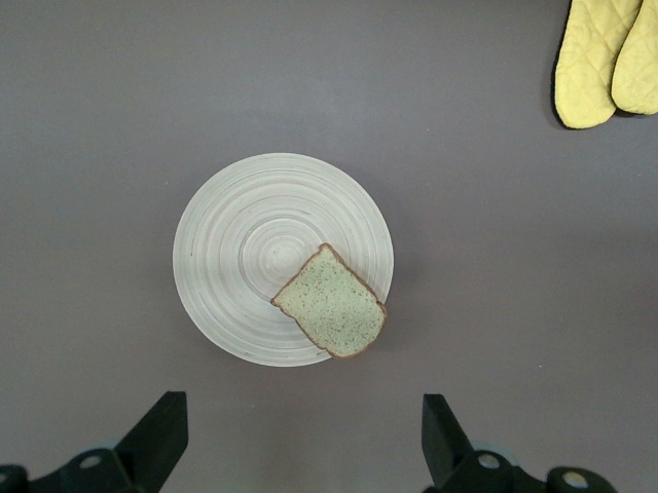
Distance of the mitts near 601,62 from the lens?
Around 54.1 centimeters.
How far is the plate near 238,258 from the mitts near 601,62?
Around 57.2 centimeters.
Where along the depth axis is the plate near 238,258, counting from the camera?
Around 56.8 centimeters.
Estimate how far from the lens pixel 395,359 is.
Around 61.6 centimeters.
